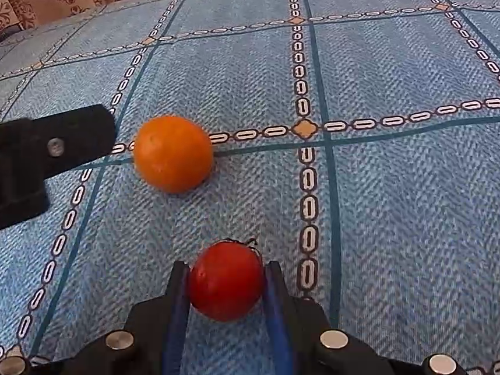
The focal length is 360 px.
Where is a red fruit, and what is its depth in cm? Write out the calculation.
Pixel: (225, 279)
Edge pixels: (204, 314), (249, 246)
Size in pixels = √((249 - 204)² + (314 - 246)²) = 82 px
Physical size ≈ 2.7 cm
Depth = focal length · physical size / size in pixels = 360 · 2.7 / 82 = 11.9 cm
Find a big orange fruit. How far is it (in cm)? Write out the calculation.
Pixel: (173, 155)
Edge pixels: (135, 137), (210, 170)
Size in pixels = √((210 - 135)² + (170 - 137)²) = 82 px
Physical size ≈ 4.0 cm
Depth = focal length · physical size / size in pixels = 360 · 4.0 / 82 = 17.6 cm
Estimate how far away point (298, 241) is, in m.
0.15
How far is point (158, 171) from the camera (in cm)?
16.5
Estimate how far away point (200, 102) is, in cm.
21.6
